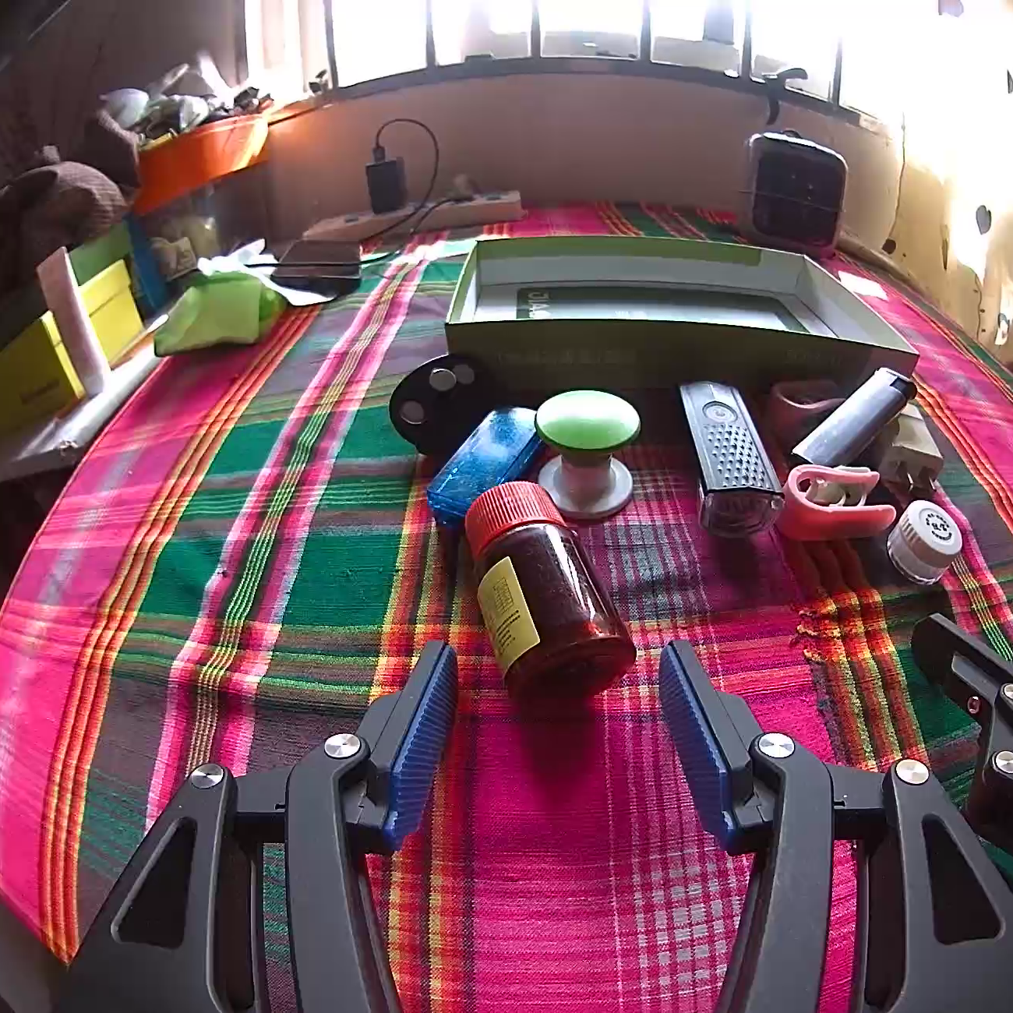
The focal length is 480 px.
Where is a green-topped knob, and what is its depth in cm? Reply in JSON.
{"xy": [581, 423], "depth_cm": 14.7}
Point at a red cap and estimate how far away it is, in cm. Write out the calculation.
Pixel: (512, 504)
Endpoints: (465, 530), (550, 498)
Size in pixels = √((550 - 465)² + (530 - 498)²) = 91 px
Real size ≈ 2.5 cm
Distance = focal length × real size / size in pixels = 480 × 2.5 / 91 = 13.2 cm
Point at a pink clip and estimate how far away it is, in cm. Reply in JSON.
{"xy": [824, 501], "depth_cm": 14.9}
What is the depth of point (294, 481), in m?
0.177
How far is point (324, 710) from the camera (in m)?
0.115
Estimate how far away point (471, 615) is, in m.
0.137
